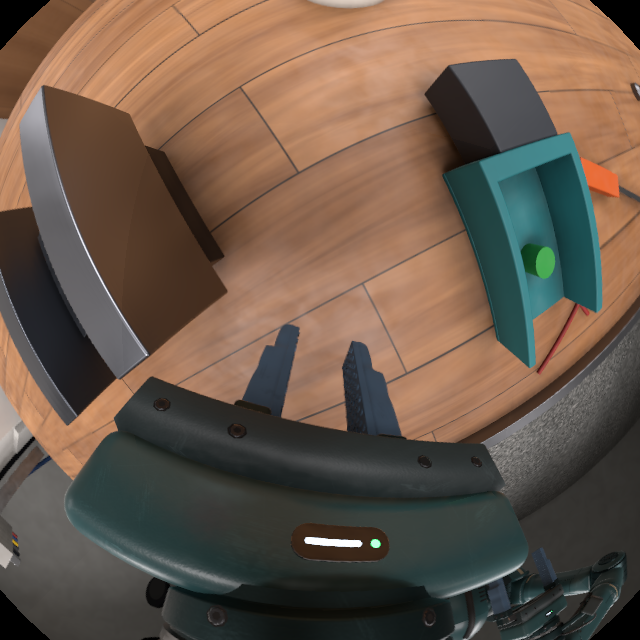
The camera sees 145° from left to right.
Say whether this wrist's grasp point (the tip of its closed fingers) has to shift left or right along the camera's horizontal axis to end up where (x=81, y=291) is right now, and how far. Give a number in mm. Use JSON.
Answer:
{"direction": "left", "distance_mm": 112}

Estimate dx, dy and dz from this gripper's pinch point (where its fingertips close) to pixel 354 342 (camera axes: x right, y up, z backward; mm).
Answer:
(19, 3, 5)

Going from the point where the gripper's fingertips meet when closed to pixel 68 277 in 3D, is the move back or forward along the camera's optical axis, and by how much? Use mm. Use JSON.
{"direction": "back", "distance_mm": 75}

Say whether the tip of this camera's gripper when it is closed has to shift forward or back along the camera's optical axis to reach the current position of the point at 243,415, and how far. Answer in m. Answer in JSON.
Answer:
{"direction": "back", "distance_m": 0.093}

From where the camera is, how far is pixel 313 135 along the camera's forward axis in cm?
18.7

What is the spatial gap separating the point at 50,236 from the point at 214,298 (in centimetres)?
11.5

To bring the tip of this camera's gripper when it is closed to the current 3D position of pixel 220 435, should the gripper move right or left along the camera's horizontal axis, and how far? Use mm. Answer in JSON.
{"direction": "left", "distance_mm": 24}

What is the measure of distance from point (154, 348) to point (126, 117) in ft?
0.677

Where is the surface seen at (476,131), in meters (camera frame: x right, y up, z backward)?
(0.123, 0.148, -0.131)

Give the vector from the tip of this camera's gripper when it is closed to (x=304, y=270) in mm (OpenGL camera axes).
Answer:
(-16, 64, -83)

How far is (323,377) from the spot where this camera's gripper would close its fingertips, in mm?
136

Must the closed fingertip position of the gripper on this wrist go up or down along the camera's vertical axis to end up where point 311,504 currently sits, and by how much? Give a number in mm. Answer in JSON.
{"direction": "down", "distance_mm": 20}

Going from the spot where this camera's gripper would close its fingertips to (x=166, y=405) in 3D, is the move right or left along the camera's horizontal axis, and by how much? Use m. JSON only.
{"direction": "left", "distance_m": 0.039}

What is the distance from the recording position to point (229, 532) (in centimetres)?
3.1

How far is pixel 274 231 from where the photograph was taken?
8.74 inches

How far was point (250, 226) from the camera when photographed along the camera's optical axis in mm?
220

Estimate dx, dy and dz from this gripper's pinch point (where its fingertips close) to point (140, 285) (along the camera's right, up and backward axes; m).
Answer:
(-0.088, 0.033, 0.052)

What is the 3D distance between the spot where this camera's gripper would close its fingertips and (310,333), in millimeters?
108

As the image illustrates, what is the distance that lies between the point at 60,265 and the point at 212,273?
0.357ft

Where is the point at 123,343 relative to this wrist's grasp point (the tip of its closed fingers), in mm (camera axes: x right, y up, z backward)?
(-88, 6, 64)
